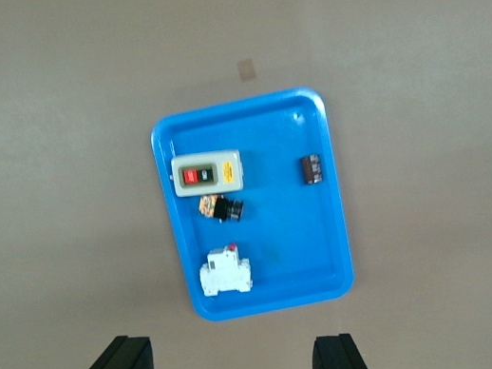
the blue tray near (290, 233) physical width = 26.2 cm
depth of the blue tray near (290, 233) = 60.6 cm
